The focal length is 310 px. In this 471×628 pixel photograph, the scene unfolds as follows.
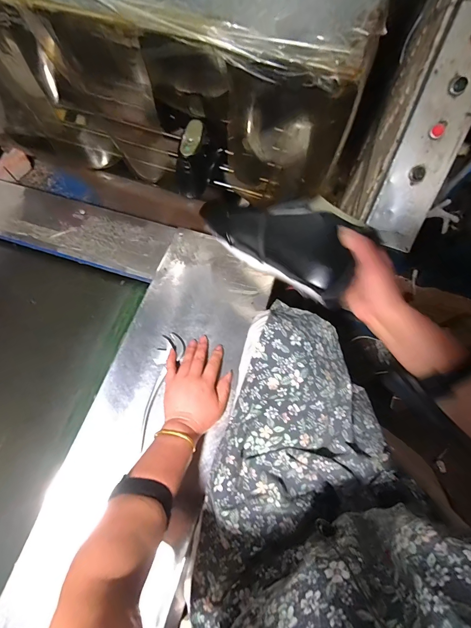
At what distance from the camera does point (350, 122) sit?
19.17 inches

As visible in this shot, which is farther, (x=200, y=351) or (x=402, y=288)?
(x=402, y=288)

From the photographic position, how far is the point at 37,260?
24.64 inches

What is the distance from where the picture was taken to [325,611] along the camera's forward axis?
21.4 cm

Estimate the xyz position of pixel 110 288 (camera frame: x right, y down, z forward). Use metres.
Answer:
(-0.248, -0.051, 0.608)

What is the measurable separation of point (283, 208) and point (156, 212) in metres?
0.389

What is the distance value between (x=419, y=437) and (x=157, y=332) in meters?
0.815

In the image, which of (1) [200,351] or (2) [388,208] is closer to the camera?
(1) [200,351]

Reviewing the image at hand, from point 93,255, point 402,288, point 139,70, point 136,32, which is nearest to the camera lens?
point 136,32

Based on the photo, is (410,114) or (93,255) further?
(410,114)

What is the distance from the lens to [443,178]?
2.390 ft

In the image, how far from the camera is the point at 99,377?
554 mm

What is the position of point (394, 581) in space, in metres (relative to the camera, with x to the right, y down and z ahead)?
(0.129, 0.218, 0.250)

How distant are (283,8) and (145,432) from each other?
605 millimetres

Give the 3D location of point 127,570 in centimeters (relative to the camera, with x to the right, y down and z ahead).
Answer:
(-10.0, 23.7, 28.5)

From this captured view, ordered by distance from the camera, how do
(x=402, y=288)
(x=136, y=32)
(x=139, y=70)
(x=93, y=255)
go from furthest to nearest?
(x=402, y=288), (x=93, y=255), (x=139, y=70), (x=136, y=32)

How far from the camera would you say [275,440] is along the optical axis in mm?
407

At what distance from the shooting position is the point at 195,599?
0.382 m

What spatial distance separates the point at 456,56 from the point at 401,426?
91.9 cm

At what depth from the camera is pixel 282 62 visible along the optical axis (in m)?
0.410

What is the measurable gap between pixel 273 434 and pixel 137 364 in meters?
0.264

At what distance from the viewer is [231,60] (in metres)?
0.427

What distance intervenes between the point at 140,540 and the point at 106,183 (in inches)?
29.65
